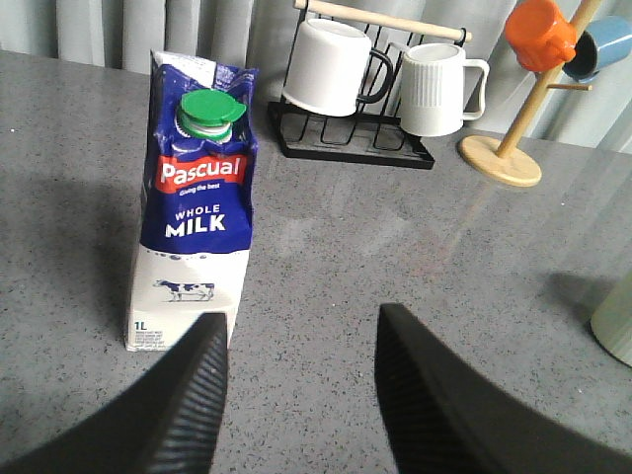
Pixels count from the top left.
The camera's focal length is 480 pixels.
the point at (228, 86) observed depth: 0.29 meters
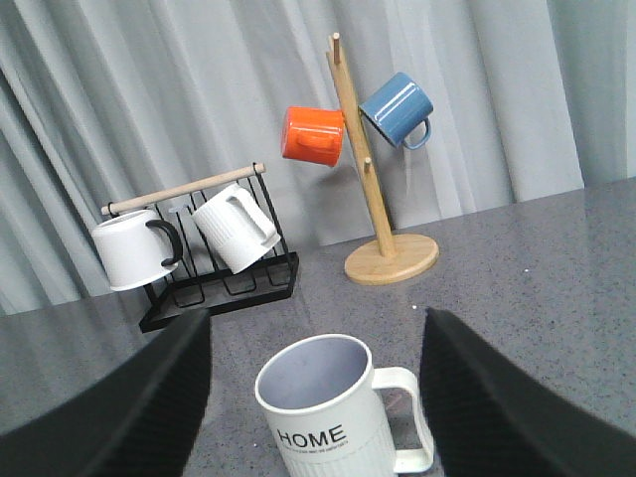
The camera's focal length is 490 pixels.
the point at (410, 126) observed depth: 0.61 meters
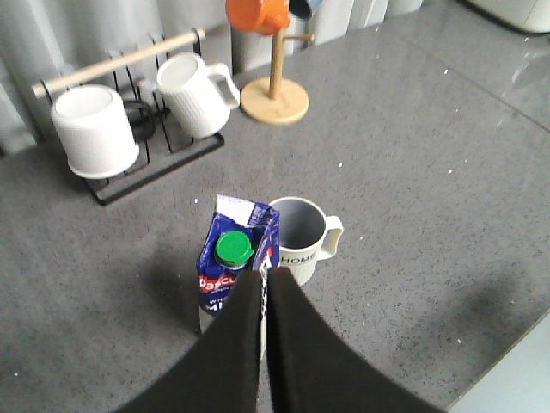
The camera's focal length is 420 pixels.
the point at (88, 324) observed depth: 0.52 meters
